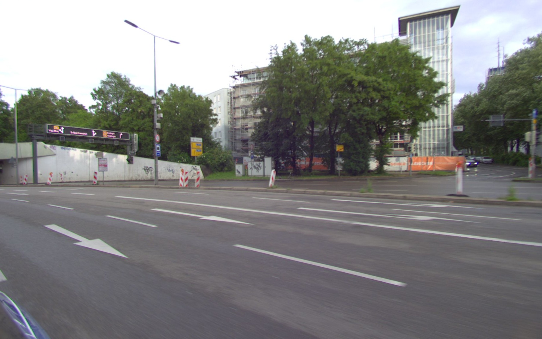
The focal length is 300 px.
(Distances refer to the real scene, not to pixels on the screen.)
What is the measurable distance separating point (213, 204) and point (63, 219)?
4.57 m

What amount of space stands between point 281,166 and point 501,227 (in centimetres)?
3168

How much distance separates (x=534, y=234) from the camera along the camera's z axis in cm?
578

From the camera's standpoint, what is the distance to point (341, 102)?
92.2 feet

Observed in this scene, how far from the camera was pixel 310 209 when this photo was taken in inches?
364

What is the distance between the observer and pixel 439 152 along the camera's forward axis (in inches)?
1814

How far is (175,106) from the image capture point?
133ft

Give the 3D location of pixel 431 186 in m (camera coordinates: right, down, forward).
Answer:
(9.34, 0.96, 17.89)

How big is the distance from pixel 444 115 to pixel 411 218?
44.7 metres

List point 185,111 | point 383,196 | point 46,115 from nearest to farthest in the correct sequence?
point 383,196 → point 185,111 → point 46,115

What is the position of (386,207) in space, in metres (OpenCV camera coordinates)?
(3.50, 1.12, 9.27)

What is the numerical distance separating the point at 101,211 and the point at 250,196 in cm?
587

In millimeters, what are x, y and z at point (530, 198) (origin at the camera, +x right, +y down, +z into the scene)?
(9379, 1010, 11258)

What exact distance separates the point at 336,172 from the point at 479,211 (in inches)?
1069

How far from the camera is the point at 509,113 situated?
50.2 meters

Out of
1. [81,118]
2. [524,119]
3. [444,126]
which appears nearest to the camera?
[444,126]

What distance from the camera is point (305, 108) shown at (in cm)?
2863

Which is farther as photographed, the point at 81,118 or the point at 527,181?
the point at 81,118

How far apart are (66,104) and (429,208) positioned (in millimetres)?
83708

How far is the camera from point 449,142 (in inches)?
1795

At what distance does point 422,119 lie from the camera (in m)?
29.4

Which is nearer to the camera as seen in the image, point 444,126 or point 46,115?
point 444,126

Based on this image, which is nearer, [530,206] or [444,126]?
[530,206]
